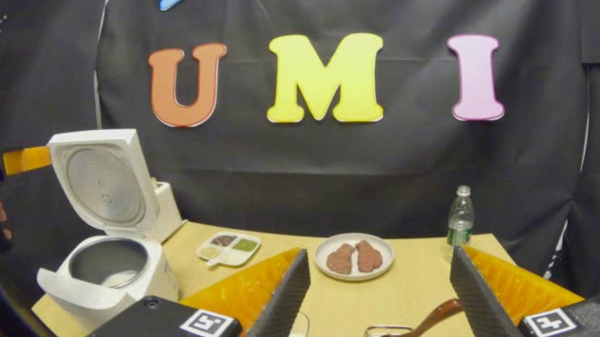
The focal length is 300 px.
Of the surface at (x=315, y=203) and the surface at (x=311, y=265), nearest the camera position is the surface at (x=311, y=265).
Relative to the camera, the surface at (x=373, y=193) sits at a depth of 89.0cm.
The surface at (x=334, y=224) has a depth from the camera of 94.0cm.
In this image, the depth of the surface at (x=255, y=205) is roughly 98.2cm.
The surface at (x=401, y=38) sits 80.3cm from the camera.
